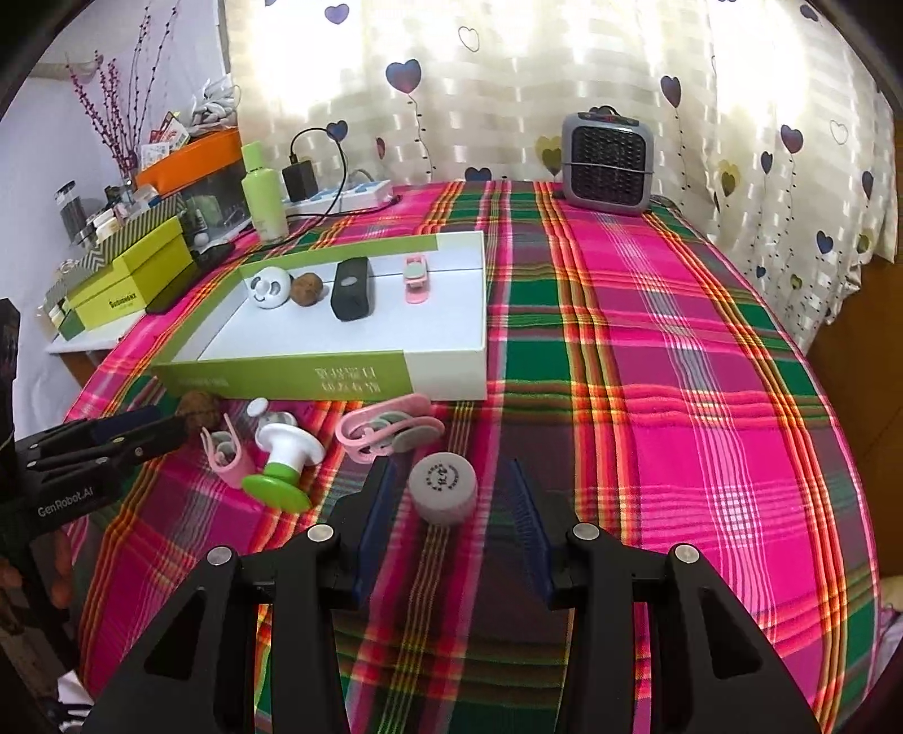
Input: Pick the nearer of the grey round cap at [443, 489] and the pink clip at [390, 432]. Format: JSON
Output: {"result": "grey round cap"}
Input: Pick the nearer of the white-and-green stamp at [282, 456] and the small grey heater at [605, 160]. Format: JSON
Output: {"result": "white-and-green stamp"}
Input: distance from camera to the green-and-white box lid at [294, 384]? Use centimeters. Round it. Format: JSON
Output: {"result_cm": 18}
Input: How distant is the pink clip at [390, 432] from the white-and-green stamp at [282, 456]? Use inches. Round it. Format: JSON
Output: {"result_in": 2}
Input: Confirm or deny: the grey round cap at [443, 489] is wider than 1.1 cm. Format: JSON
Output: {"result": true}
